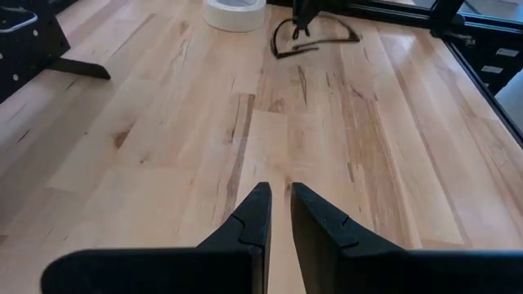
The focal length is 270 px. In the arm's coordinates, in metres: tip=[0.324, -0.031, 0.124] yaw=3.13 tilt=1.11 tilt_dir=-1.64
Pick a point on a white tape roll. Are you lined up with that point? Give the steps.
White tape roll: pixel (234, 15)
Spot straight below the gripper: (257, 289)
Gap right in the picture ≈ -0.051 m
Gap up in the picture ≈ 0.418 m
Picture right, in the arm's axes = (cos(yaw), sin(yaw)) = (cos(3.13), sin(3.13)) = (-1.000, 0.012)
Picture up, in the arm's axes = (-sin(yaw), cos(yaw)) = (-0.012, -1.000)
Move = gap right * picture right + gap up * picture up = -0.051 * (-1.000, 0.012) + 0.418 * (-0.012, -1.000) = (0.046, -0.419) m
Goal = tip + move = (0.324, -0.031) + (0.046, -0.419) = (0.370, -0.450) m
Distance to move = sqrt(0.046^2 + (-0.419)^2) = 0.422 m
Lined up (within 0.02 m)? 0.422 >= 0.02, so no
